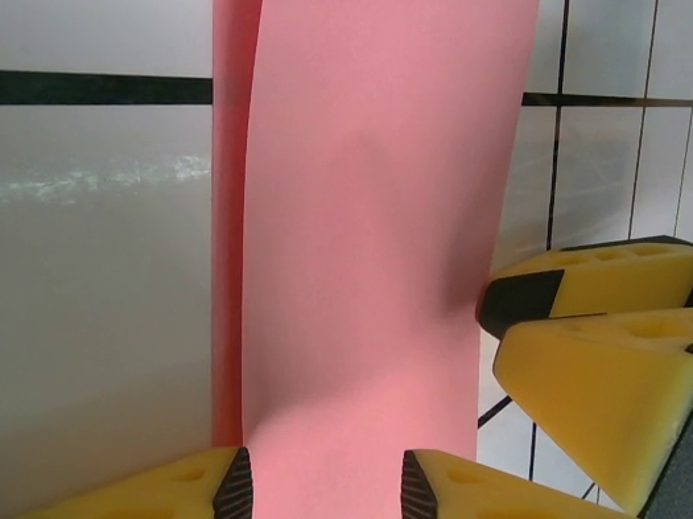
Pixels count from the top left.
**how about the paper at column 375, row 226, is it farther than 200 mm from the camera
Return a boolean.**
False

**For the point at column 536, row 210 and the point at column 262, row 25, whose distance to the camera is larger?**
The point at column 536, row 210

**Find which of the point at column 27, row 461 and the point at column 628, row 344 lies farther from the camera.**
The point at column 628, row 344

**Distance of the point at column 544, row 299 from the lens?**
Approx. 156 mm

